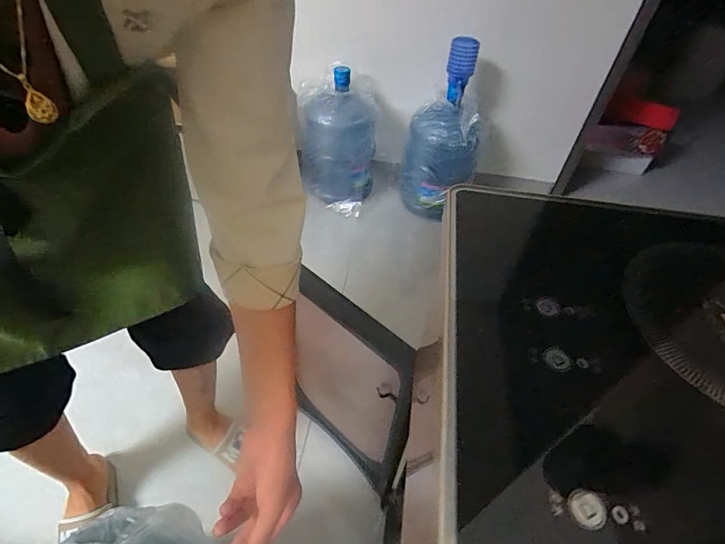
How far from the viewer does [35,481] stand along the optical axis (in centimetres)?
95.2

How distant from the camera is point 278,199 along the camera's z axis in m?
0.350

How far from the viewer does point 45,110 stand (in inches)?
7.27

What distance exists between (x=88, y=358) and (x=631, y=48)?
66.50 inches

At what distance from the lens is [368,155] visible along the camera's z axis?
142.4cm

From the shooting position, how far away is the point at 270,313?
1.307 feet

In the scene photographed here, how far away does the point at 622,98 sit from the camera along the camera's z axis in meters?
1.120

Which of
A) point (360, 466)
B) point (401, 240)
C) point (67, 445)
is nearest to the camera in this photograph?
point (67, 445)

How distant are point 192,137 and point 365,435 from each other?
0.681m

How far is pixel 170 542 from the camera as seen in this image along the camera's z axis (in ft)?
1.707

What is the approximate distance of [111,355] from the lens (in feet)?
3.248

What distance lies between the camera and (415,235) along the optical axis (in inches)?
66.65

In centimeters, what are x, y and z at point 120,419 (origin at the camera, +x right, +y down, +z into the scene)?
(-57.3, 34.8, 93.1)

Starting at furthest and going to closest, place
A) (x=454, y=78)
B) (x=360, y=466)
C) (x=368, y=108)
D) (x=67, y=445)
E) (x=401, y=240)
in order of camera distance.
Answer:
1. (x=401, y=240)
2. (x=368, y=108)
3. (x=454, y=78)
4. (x=360, y=466)
5. (x=67, y=445)

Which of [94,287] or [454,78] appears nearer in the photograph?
[94,287]

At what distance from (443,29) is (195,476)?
1.396 meters

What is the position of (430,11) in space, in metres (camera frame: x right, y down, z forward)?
(0.204, -0.786, 1.187)

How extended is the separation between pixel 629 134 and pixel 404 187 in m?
0.739

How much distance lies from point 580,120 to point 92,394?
5.393ft

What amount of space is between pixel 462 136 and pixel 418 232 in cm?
51.7

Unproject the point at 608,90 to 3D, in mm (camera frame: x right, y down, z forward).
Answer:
(793, -583, 1266)

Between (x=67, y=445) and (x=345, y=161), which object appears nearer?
(x=67, y=445)

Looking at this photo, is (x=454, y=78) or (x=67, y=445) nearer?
(x=67, y=445)
